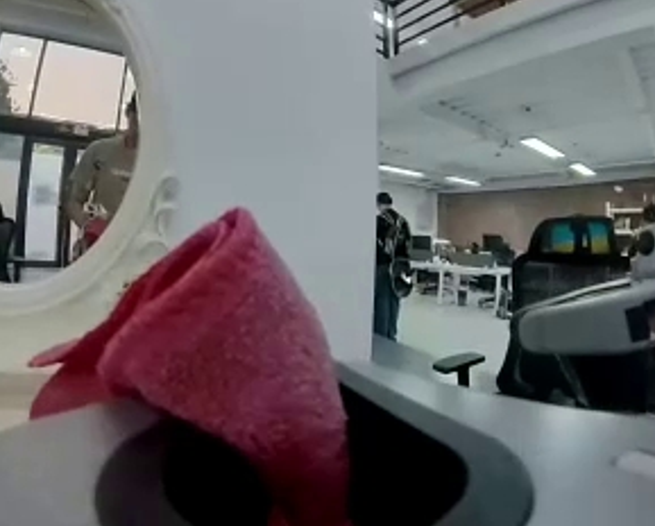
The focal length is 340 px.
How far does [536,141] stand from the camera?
4.338 m

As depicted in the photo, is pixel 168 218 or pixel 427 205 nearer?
pixel 168 218

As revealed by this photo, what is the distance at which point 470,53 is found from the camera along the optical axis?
8.737 ft

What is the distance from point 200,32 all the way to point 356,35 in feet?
1.917

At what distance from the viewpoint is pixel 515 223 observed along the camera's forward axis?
19.123 feet

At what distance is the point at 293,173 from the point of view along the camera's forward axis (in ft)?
2.894

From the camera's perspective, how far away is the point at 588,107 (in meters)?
3.329

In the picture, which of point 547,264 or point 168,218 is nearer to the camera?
point 168,218

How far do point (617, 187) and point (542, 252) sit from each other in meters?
6.157

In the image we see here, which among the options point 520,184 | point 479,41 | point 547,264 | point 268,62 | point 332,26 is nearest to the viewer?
point 268,62

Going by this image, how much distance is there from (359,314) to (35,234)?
2.931 feet

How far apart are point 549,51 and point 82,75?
3.021m

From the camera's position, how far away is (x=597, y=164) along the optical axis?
5363 millimetres

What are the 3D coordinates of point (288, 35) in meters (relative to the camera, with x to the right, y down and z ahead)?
(-0.104, -0.640, 0.820)

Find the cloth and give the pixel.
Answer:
(225, 336)

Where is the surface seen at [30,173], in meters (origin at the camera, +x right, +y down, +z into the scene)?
(-0.586, -0.151, 0.519)

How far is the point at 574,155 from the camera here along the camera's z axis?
513.9 centimetres

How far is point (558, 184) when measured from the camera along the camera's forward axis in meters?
5.654
